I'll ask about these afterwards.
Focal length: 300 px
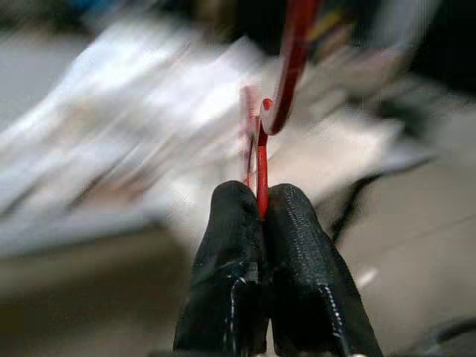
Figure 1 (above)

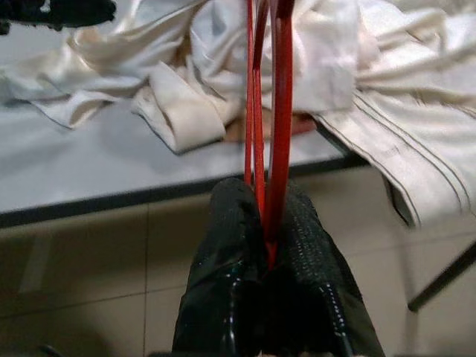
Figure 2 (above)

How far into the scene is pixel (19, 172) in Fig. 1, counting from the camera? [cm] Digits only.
25

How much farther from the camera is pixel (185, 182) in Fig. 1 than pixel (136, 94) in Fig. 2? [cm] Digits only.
7

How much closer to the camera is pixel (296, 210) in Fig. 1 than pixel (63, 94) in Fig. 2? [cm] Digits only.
17

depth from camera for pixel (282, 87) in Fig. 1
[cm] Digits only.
6

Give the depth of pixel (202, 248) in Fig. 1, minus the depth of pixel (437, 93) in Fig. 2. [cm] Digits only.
-13

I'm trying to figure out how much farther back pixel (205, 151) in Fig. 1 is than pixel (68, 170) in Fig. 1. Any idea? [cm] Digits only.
6

